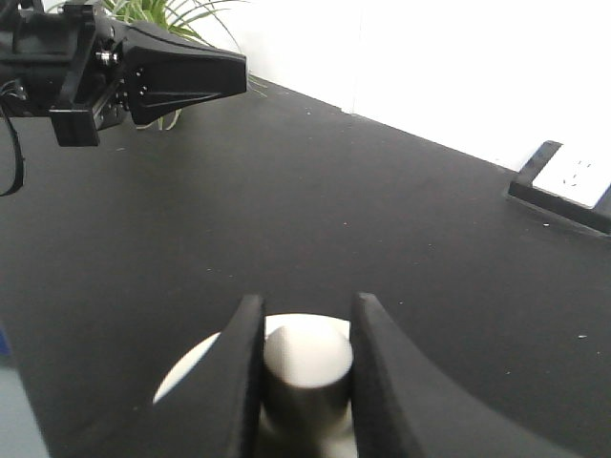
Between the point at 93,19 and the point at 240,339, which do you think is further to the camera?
the point at 93,19

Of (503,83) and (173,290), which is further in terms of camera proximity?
(503,83)

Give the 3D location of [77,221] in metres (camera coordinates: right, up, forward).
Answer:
(-0.308, -0.010, 0.640)

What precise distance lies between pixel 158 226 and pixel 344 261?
0.255 metres

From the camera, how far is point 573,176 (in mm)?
661

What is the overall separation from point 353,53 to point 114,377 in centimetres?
81.8

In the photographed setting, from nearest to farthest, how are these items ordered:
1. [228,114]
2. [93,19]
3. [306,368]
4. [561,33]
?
[306,368] < [93,19] < [561,33] < [228,114]

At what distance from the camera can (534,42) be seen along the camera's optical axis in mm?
707

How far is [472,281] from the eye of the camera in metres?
0.534

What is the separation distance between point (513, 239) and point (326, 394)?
569 millimetres

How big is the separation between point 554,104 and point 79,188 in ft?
2.410

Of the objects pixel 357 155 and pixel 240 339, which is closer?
pixel 240 339

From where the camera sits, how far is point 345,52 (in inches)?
40.41

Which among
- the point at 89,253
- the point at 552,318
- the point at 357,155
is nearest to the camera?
the point at 552,318

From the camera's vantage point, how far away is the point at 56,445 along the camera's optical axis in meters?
0.360

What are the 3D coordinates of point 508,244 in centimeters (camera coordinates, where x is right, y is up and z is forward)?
(26.0, -3.9, 59.9)

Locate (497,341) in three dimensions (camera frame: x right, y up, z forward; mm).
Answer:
(187, -123, 455)

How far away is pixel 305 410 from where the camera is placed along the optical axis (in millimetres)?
111

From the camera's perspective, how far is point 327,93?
1.112 meters

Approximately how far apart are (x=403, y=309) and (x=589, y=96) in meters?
0.442

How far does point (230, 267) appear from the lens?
553 mm

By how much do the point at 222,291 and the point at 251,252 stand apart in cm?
7.8

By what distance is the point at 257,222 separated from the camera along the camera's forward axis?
641mm
